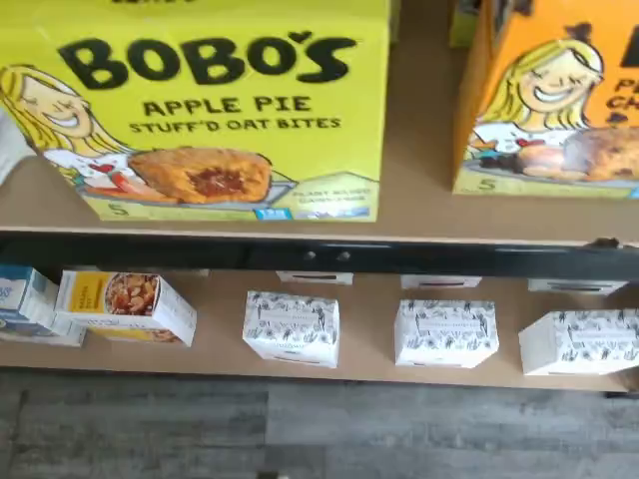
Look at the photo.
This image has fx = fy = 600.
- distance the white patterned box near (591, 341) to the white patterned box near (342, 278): 38.1 centimeters
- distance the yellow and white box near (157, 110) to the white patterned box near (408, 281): 74.3 centimeters
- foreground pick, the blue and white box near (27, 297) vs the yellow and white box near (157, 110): The yellow and white box
